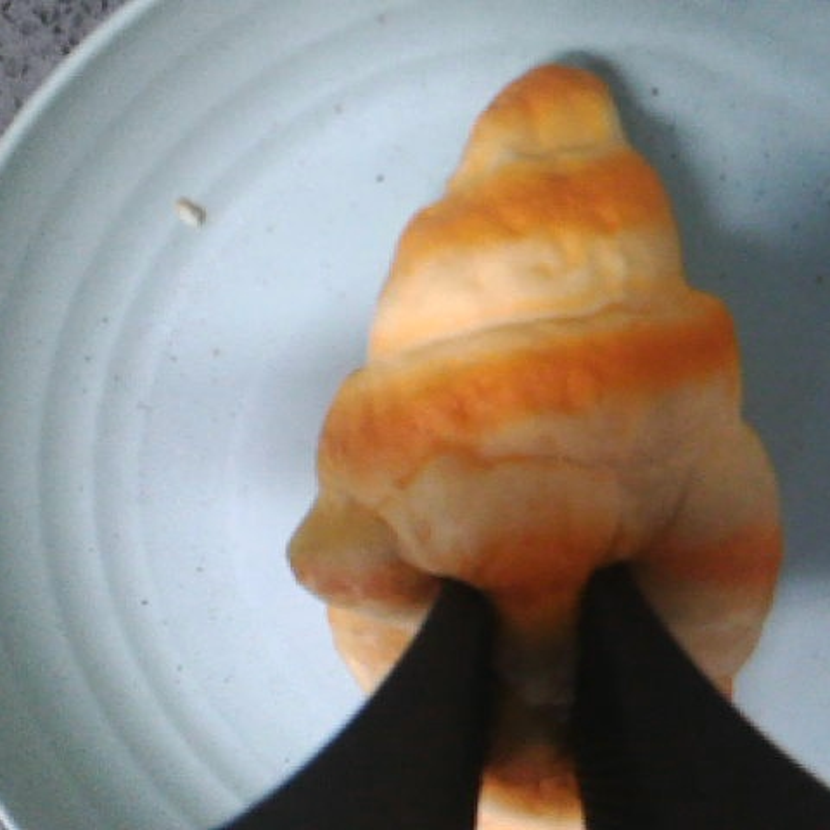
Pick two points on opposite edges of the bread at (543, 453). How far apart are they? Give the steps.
True size ≈ 7.1 cm
Opposite edges: (307, 588), (738, 344)
Apparent size = √((738 − 307)² + (588 − 344)²) = 495 px
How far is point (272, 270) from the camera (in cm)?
14.6
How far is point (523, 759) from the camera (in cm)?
11.1
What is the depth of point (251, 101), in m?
0.137
